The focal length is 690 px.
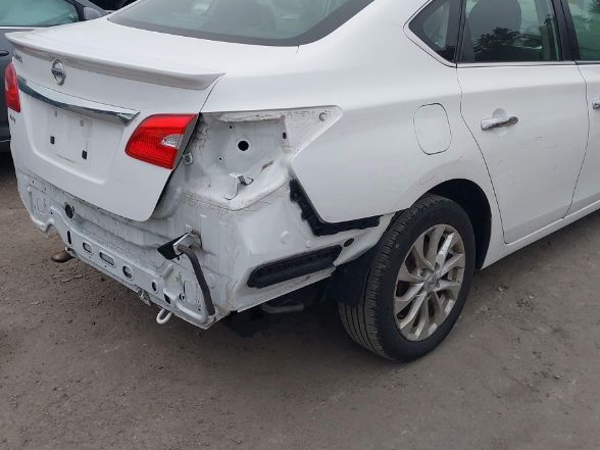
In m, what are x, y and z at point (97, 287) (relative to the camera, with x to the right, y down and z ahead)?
(-1.05, 0.32, 3.63)

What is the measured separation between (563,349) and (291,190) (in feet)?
5.64

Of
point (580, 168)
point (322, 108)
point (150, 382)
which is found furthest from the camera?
point (580, 168)

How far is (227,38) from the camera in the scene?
264 centimetres

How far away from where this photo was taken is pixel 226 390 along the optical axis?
2.86 metres

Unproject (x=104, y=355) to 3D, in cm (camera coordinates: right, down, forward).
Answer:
(-85, 57, 307)

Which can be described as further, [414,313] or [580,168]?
[580,168]

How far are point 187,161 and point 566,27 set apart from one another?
7.60 feet

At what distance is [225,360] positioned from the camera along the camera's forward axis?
305 cm

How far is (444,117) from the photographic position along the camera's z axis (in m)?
2.72

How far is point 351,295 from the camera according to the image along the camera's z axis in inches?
106

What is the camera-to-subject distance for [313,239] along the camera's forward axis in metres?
2.36

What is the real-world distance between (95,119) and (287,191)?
80cm

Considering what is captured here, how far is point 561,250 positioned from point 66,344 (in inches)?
114

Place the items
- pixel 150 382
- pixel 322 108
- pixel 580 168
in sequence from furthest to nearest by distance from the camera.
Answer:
1. pixel 580 168
2. pixel 150 382
3. pixel 322 108

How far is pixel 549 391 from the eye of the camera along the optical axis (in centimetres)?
289

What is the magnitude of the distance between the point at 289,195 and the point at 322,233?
8.5 inches

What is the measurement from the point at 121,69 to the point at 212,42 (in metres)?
0.40

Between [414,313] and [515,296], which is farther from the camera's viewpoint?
[515,296]

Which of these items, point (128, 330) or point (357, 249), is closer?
point (357, 249)

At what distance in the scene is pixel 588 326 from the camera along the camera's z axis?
340cm

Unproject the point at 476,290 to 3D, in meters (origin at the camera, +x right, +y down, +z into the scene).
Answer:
(0.95, 0.35, 3.71)

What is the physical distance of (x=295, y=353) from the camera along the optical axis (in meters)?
3.13
